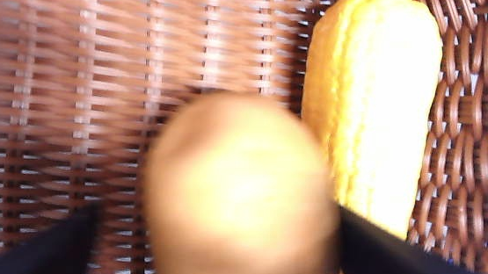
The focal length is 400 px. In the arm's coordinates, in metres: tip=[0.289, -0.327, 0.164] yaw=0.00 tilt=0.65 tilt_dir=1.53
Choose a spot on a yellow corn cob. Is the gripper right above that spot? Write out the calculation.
Yellow corn cob: at (378, 97)
Going straight down, the gripper lands at: (213, 213)
Error right in the image ≈ 0.052 m
Error up in the image ≈ 0.033 m
Image right, in the arm's axes = (cos(yaw), sin(yaw)) = (cos(0.00), sin(0.00)) = (1.000, 0.000)
Image up, in the arm's axes = (-sin(yaw), cos(yaw)) = (0.000, 1.000)
Move = error right * image right + error up * image up = 0.052 * (1.000, 0.000) + 0.033 * (0.000, 1.000) = (0.052, 0.033) m
Goal = tip + move = (0.289, -0.327) + (0.052, 0.033) = (0.341, -0.294) m
Length of the move = sqrt(0.052^2 + 0.033^2) = 0.062 m
Lined up (within 0.02 m)? 0.062 >= 0.02, so no
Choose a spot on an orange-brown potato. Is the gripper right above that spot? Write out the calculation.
Orange-brown potato: at (242, 221)
Going straight down, the gripper lands at: (213, 213)
Error right in the image ≈ 0.006 m
Error up in the image ≈ -0.006 m
Image right, in the arm's axes = (cos(yaw), sin(yaw)) = (cos(0.00), sin(0.00)) = (1.000, 0.000)
Image up, in the arm's axes = (-sin(yaw), cos(yaw)) = (0.000, 1.000)
Move = error right * image right + error up * image up = 0.006 * (1.000, 0.000) + (-0.006) * (0.000, 1.000) = (0.006, -0.006) m
Goal = tip + move = (0.289, -0.327) + (0.006, -0.006) = (0.295, -0.333) m
Length of the move = sqrt(0.006^2 + (-0.006)^2) = 0.008 m
Lined up (within 0.02 m)? 0.008 < 0.02, so yes
